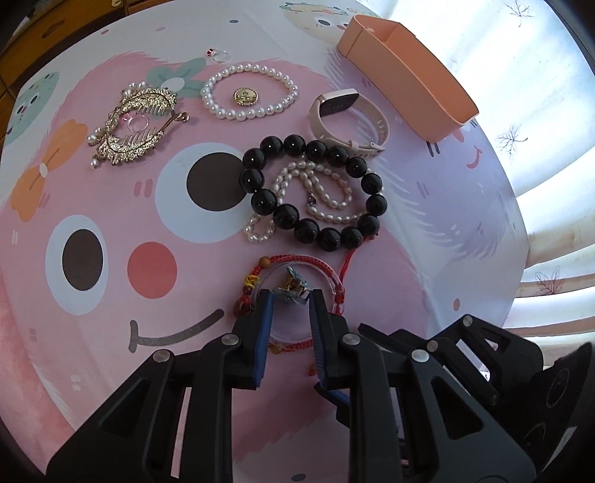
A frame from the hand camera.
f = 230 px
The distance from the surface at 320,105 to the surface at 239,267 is 12.9 centimetres.
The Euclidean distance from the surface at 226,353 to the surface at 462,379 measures 10.4 centimetres.
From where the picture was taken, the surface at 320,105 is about 15.2 centimetres away.
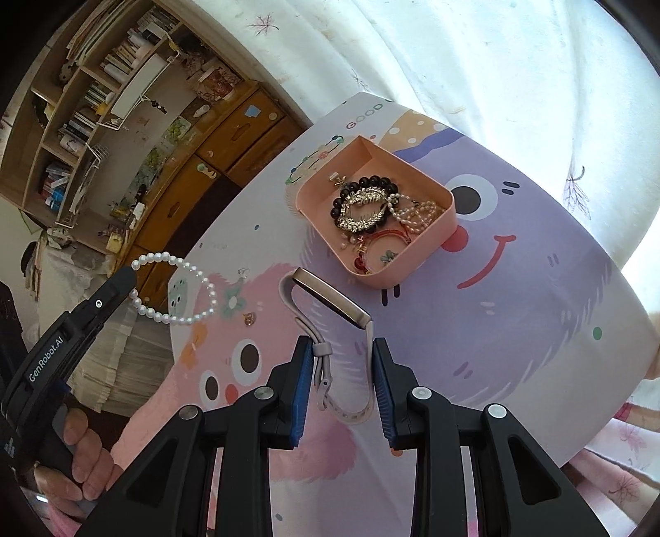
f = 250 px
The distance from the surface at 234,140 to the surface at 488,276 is 95.9 centimetres.
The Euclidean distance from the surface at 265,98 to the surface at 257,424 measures 101.0 centimetres.
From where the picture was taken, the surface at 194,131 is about 86.5 centimetres away.
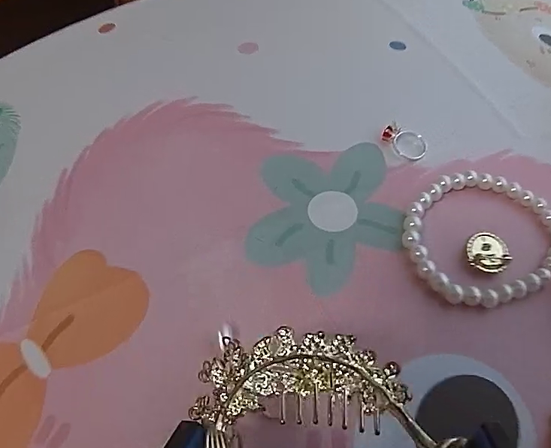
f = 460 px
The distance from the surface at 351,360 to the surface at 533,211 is 13.5 centimetres.
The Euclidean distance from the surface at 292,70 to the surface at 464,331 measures 17.2 centimetres.
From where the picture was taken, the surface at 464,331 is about 16.5 centimetres away.
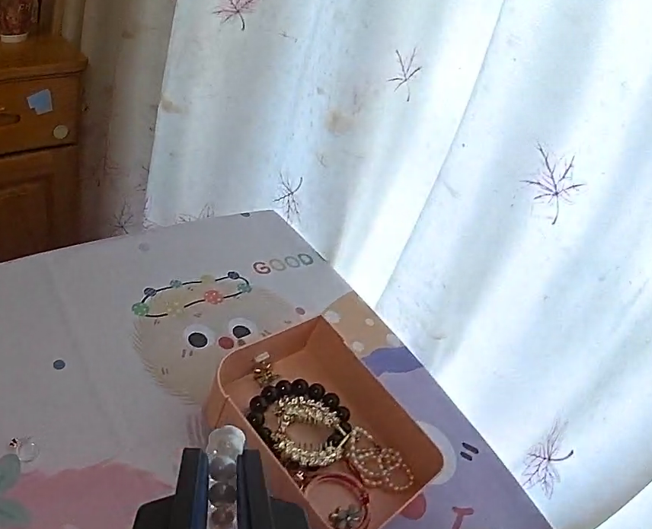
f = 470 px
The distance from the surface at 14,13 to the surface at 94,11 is 21.7 centimetres.
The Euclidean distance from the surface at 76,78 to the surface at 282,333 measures 70.2 centimetres.
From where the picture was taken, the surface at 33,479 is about 25.8 centimetres away.
